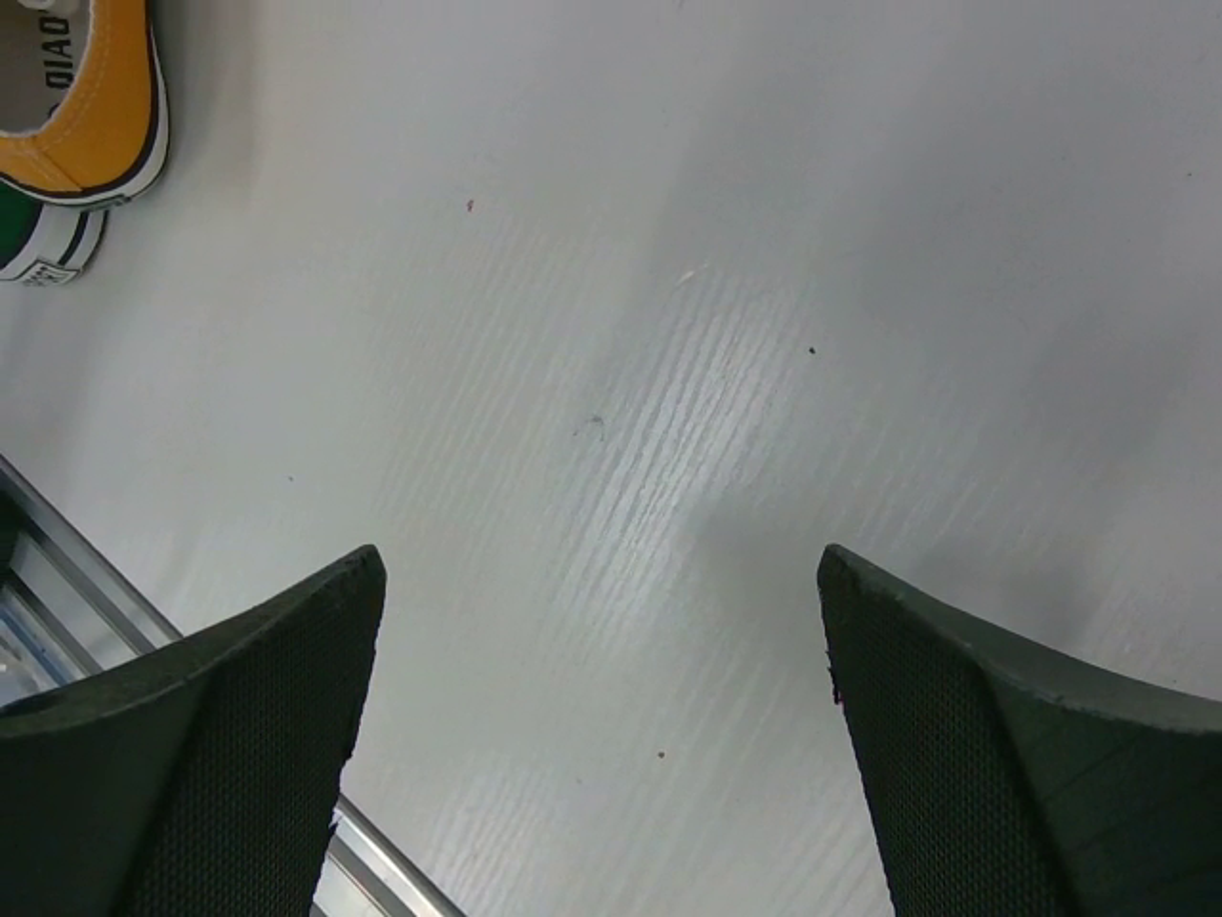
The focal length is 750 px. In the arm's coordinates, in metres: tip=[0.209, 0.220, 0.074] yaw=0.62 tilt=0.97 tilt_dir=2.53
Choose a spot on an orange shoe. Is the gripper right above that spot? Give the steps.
Orange shoe: at (83, 86)
Where the gripper would land: (701, 539)
Offset right in the image ≈ -0.201 m
Offset up in the image ≈ 0.152 m
Image right, in the arm's axes = (cos(yaw), sin(yaw)) = (cos(0.62), sin(0.62)) = (0.814, 0.581)
Image up, in the arm's axes = (-sin(yaw), cos(yaw)) = (-0.581, 0.814)
Move = offset right × image right + offset up × image up = -0.201 × (0.814, 0.581) + 0.152 × (-0.581, 0.814) = (-0.252, 0.007) m
New position = tip + move = (0.209, 0.220) + (-0.252, 0.007) = (-0.043, 0.227) m
Distance to move = √((-0.252)² + 0.007²) = 0.252 m
Lined up (within 0.02 m)? 0.252 ≥ 0.02, so no
